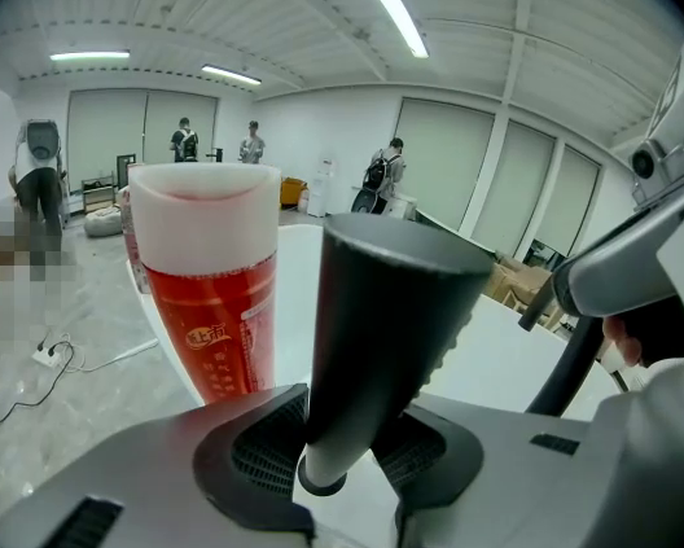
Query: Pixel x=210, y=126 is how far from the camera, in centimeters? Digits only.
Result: 376.4
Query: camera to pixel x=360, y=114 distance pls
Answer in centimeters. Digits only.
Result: 318.4
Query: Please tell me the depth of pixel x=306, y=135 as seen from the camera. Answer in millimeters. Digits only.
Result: 3864
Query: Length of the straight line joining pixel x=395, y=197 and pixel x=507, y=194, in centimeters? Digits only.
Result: 179.8
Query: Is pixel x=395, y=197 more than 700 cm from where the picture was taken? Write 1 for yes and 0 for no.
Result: 0
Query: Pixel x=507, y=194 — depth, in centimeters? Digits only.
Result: 247.7
